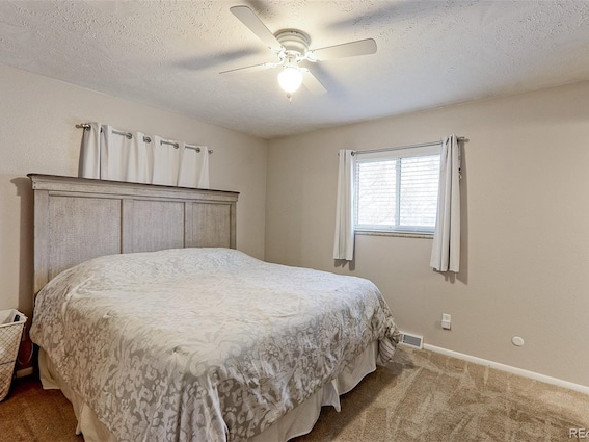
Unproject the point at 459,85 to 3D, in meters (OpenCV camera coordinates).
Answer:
(1.37, -1.12, 2.49)

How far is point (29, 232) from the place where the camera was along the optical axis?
2504 mm

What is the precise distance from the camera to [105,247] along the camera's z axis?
2763 mm

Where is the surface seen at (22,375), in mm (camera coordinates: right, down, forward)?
(-2128, 1214, 2472)

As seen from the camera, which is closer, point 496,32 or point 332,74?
point 496,32

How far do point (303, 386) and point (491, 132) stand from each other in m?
2.66

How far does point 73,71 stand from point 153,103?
2.43ft

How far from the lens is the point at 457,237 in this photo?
2.82 metres

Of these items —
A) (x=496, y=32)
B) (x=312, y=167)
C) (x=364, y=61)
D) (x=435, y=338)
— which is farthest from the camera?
(x=312, y=167)

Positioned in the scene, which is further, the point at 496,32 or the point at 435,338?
the point at 435,338

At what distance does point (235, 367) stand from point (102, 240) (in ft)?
6.82

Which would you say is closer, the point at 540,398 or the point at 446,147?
the point at 540,398

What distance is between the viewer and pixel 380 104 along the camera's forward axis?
2.97 meters

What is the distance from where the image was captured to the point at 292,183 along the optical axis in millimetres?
4183

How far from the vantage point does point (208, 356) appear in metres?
1.26

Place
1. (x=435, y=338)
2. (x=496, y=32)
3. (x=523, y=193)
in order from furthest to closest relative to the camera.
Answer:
(x=435, y=338) > (x=523, y=193) > (x=496, y=32)

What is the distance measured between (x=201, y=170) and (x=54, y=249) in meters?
1.58

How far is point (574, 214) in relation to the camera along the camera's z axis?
2357mm

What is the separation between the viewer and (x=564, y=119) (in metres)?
2.40

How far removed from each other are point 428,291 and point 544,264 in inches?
39.4

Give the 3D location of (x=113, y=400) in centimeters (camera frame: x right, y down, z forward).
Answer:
(-79, 79, 137)

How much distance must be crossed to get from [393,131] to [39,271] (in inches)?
136

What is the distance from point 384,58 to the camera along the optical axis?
2122 millimetres
